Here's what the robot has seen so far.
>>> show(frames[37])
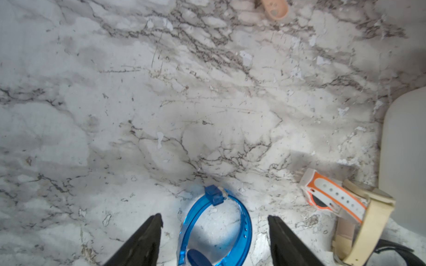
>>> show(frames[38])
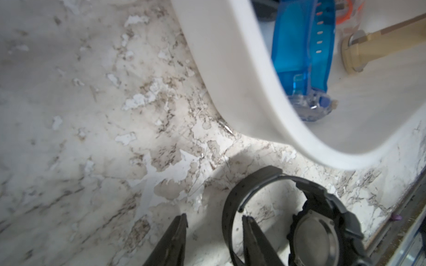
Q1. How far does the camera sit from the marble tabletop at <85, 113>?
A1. about 0.079 m

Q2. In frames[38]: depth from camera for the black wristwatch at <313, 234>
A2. about 0.107 m

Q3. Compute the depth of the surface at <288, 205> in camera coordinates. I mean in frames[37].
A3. about 0.166 m

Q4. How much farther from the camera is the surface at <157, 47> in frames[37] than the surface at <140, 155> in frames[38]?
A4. 0.076 m

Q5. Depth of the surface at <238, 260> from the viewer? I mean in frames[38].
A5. about 0.096 m

